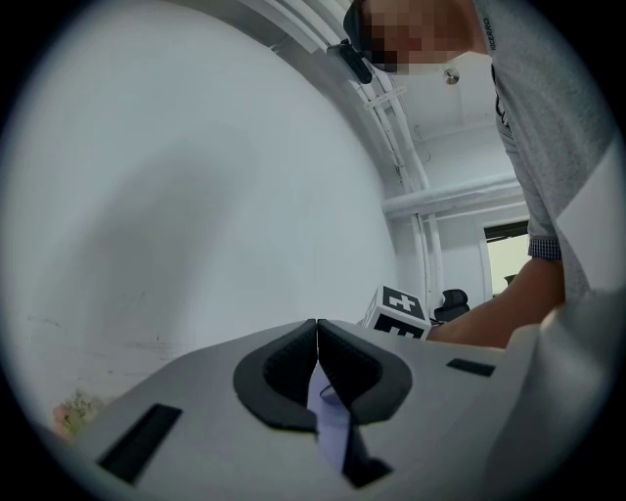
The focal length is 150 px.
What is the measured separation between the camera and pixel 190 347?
21.4cm

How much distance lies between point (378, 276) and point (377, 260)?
4.82 inches

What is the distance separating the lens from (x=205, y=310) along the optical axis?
10.25 inches

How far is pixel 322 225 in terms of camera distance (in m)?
0.634

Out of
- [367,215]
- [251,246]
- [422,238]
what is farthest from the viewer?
[422,238]

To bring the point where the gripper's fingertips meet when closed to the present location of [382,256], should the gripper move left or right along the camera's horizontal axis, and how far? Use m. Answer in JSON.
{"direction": "right", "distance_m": 0.602}

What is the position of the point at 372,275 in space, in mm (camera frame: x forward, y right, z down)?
(989, 407, 197)

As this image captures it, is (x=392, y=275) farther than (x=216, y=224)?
Yes

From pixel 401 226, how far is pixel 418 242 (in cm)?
34.9

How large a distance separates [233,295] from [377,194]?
1494mm

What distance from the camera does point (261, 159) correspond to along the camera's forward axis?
43.7 cm

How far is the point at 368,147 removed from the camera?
1.486 meters

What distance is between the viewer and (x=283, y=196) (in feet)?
1.603

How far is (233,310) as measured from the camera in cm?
30.7

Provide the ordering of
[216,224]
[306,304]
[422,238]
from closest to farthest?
[216,224] → [306,304] → [422,238]

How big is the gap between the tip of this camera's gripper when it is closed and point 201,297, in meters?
0.293

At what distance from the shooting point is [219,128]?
1.074 feet

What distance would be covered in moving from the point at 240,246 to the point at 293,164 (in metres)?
0.407

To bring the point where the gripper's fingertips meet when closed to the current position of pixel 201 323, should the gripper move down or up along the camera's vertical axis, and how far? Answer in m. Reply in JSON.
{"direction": "down", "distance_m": 0.107}

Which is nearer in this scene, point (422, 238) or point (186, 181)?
point (186, 181)

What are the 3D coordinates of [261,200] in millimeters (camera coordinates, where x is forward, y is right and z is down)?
(419, -158, -143)

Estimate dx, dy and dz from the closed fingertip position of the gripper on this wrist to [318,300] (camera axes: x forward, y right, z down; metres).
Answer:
(0.436, 0.008, 0.152)

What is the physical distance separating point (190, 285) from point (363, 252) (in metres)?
0.887

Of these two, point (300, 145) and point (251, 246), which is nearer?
point (251, 246)

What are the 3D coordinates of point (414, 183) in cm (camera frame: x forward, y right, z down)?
(155.9, 125.0, -80.2)

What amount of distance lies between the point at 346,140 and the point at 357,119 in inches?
28.55

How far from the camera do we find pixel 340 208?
784 millimetres
